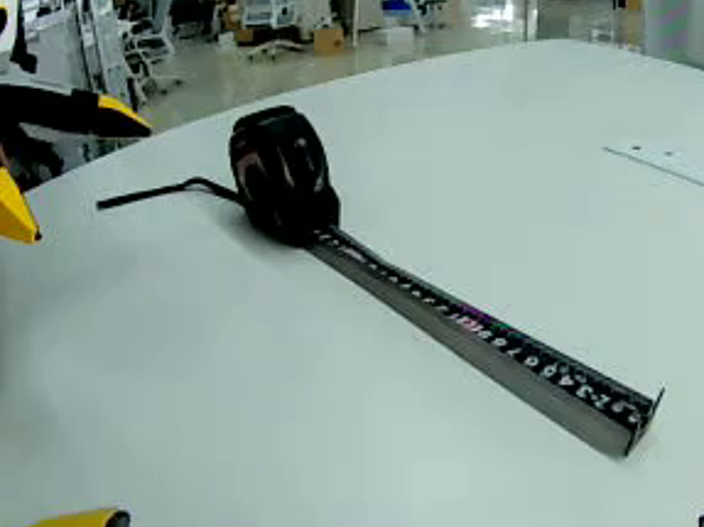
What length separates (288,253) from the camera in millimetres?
320

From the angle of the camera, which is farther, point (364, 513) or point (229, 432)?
point (229, 432)

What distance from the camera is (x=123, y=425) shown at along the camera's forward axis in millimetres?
216

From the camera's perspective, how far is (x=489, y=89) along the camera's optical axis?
576mm

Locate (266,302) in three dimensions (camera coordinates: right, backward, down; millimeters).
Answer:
(-47, -282, 21)

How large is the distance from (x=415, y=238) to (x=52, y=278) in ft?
0.84

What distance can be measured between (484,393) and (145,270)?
0.23 m

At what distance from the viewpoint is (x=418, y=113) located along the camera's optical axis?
1.687 ft

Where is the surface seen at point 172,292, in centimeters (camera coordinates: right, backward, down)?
(-10.8, -29.9, 1.8)

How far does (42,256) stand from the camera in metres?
0.36

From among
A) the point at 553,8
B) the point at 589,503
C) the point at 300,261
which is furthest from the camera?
the point at 553,8

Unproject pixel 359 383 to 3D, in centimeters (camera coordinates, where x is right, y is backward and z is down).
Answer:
(0.3, -22.6, 5.3)

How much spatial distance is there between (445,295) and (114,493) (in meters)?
0.18

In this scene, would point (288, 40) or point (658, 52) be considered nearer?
point (658, 52)

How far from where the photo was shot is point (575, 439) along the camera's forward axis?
185 millimetres

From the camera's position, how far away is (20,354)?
263 mm

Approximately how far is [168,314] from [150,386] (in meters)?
0.06

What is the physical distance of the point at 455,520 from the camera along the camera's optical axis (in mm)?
165

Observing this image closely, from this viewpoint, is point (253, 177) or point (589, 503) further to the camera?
point (253, 177)

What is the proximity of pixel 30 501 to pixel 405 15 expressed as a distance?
15.629 feet

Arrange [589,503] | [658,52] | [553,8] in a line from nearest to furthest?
[589,503]
[658,52]
[553,8]

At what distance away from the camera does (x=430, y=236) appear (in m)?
0.32

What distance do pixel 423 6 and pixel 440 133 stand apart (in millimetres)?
4508
